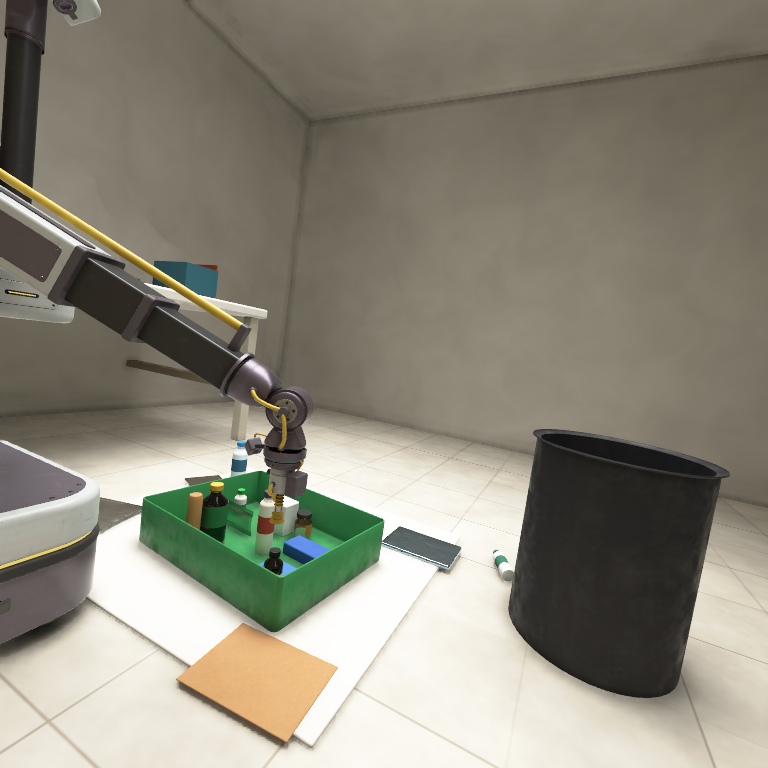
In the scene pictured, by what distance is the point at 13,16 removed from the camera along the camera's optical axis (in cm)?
77.0

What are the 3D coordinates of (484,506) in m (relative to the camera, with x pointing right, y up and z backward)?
(0.429, -0.523, -1.699)

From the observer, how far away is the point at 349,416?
3.451 metres

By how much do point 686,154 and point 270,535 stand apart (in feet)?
10.418

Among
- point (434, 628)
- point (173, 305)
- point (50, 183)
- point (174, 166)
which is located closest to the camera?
point (173, 305)

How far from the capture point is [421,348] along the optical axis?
3.233m

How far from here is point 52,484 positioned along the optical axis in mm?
769

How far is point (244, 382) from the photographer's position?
617mm

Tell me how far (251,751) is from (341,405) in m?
3.018

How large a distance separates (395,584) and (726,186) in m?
2.979

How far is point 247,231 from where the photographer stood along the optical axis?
323.1cm

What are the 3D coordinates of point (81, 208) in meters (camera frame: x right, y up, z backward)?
(-1.654, 0.960, -2.177)

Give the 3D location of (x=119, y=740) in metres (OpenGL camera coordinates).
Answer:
(-0.372, -0.502, -0.561)

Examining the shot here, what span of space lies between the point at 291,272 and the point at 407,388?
161.2 centimetres

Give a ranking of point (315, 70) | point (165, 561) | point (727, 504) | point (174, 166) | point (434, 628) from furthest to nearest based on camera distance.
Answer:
point (315, 70) → point (174, 166) → point (727, 504) → point (165, 561) → point (434, 628)

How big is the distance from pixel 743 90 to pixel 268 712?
11.982 feet

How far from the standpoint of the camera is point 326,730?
2.024 ft

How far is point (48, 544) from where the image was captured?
2.260 ft

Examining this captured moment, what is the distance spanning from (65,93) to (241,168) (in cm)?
118.4

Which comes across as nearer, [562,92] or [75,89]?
[75,89]

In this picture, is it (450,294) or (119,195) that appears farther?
(450,294)

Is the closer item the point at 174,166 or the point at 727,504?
the point at 727,504

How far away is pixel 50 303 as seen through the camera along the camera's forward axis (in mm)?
745
